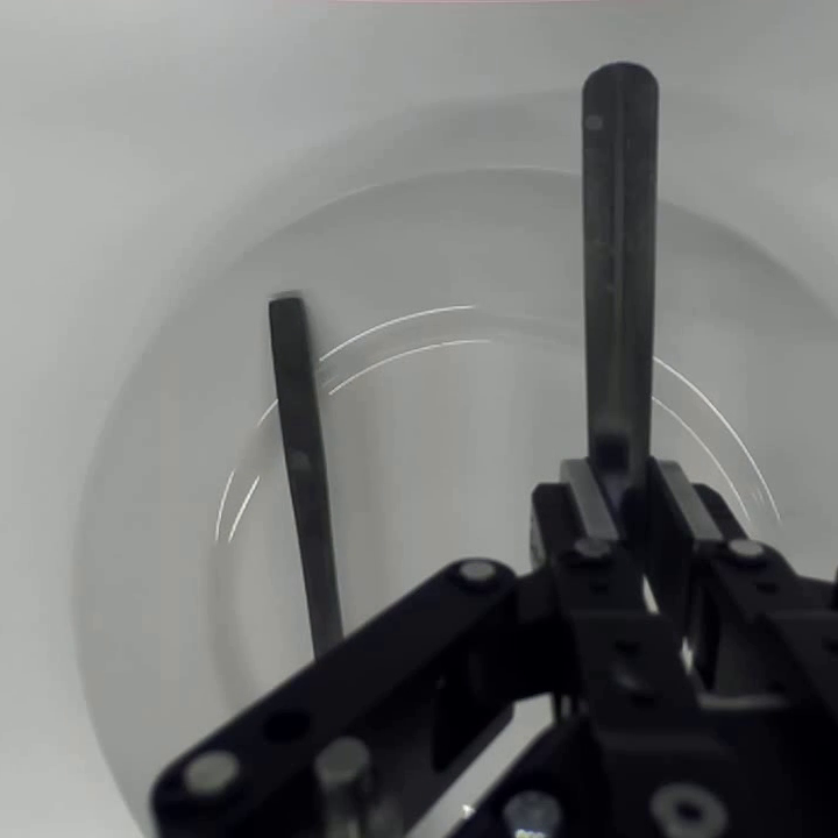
Not the length, the width: how wide is the silver fork near [620, 256]? Looks like 15 mm.
Estimate the actual length of the silver fork near [620, 256]. It's about 84 mm long.
Say the depth of the silver fork near [620, 256]. Looks like 164 mm.
